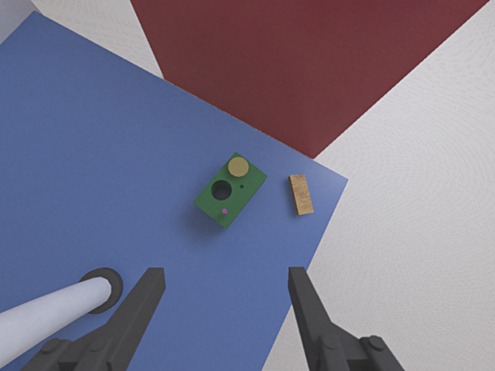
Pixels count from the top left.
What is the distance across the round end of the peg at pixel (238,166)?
4 cm.
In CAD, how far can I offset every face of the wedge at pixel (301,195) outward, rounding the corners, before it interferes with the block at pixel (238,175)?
6 cm.
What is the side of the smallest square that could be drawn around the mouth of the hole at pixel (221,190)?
5 cm.
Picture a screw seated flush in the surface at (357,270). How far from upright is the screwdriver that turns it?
0 degrees.
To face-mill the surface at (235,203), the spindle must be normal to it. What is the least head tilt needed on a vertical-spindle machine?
0 degrees.
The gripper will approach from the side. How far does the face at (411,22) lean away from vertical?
0 degrees.
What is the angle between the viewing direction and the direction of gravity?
12 degrees.
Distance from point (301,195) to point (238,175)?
17 cm.
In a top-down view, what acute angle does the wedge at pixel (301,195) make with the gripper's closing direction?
80 degrees.
